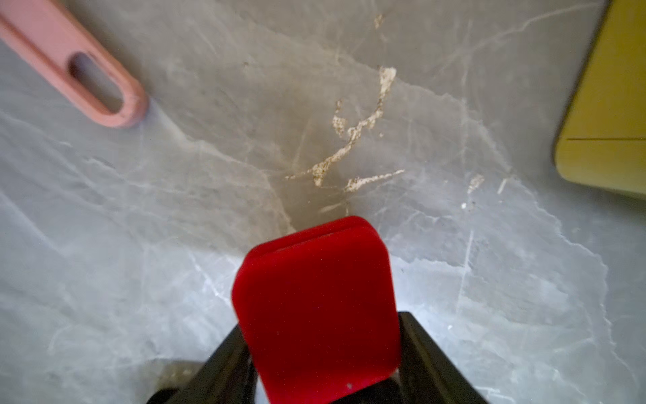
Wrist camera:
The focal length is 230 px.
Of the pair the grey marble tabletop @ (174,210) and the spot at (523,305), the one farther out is the spot at (523,305).
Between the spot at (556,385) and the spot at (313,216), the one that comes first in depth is the spot at (313,216).
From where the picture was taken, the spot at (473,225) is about 0.126 m away.
